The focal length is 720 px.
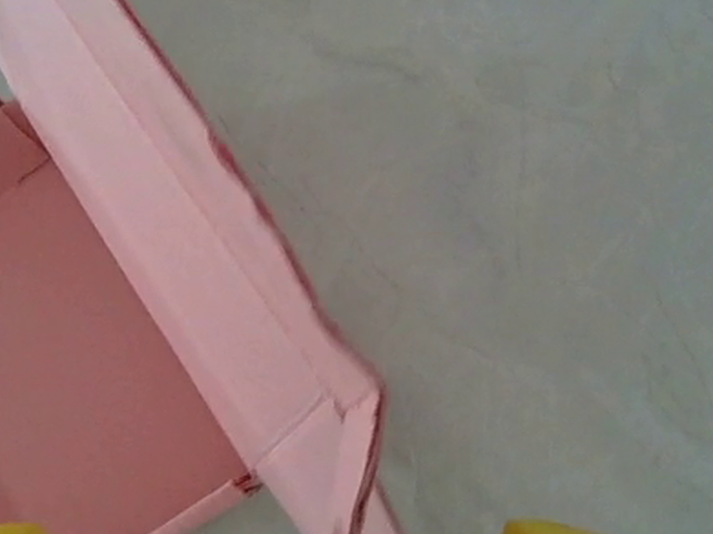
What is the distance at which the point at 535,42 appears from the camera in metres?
0.271

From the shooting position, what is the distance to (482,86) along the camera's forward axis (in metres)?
0.268

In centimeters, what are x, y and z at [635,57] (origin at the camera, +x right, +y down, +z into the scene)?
(9.7, -7.4, 26.9)

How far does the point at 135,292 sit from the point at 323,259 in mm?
70

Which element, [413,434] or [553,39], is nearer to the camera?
[413,434]

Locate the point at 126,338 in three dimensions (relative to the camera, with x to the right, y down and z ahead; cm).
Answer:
(-8.4, 2.6, 25.2)

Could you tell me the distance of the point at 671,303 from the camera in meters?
0.252

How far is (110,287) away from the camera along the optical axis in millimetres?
256

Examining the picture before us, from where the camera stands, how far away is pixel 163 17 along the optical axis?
0.277 m

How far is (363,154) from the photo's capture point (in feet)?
0.867

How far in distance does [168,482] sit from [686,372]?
0.581 ft

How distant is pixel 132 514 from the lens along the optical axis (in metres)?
0.241

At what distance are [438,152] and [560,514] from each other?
129mm

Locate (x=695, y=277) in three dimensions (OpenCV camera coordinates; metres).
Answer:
(0.111, 0.004, 0.254)

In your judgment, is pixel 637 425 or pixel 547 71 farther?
pixel 547 71

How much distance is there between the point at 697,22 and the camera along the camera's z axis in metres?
0.271

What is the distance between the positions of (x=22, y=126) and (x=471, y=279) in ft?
0.544

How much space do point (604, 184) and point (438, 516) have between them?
0.415 feet

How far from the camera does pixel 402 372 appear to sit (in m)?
0.249

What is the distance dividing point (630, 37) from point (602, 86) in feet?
0.068
